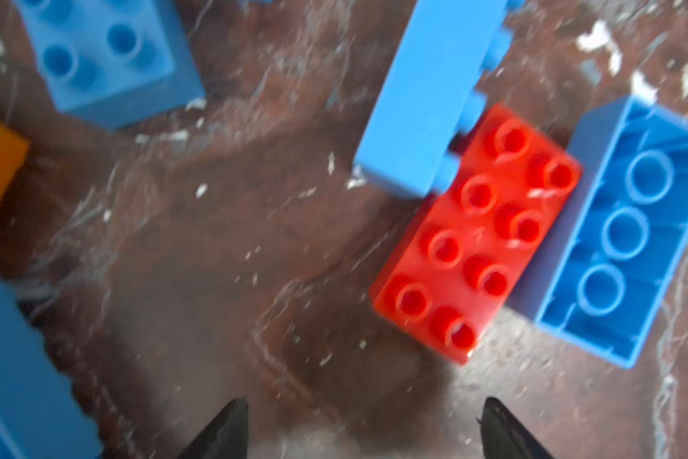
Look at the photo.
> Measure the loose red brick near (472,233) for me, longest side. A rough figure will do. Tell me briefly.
close to 65 mm
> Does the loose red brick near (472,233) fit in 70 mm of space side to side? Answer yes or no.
Yes.
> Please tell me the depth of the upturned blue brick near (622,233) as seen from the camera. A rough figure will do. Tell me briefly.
It's roughly 94 mm from the lens.
